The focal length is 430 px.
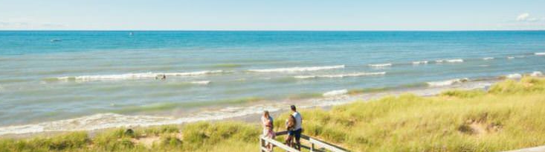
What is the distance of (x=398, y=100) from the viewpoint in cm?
2321

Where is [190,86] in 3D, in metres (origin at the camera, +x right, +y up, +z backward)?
(-6.27, -0.84, -33.23)

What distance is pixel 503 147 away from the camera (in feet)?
40.0

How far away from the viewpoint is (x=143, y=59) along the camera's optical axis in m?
59.4

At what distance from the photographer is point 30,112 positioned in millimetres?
23352

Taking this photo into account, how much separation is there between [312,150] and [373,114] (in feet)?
31.4

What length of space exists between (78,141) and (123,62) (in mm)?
38546

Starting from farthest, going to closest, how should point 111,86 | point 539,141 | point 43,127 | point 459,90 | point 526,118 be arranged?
point 111,86 > point 459,90 > point 43,127 > point 526,118 > point 539,141

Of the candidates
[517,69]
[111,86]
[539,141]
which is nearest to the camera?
[539,141]

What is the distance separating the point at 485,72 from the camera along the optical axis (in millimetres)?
44027

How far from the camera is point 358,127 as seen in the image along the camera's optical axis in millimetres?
18223

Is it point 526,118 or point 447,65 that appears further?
point 447,65

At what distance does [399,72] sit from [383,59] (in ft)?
53.5

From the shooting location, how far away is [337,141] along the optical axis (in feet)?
53.8

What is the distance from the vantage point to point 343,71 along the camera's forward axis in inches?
1772

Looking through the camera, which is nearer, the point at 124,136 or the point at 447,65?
the point at 124,136

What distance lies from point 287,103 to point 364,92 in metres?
7.32

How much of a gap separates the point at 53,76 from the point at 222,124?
2659 centimetres

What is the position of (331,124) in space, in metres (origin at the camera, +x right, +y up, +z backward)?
(2.53, -2.07, -18.35)

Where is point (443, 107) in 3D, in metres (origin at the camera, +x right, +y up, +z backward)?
(7.80, -1.44, -19.68)

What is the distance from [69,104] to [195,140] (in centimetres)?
1285

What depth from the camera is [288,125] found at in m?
12.0
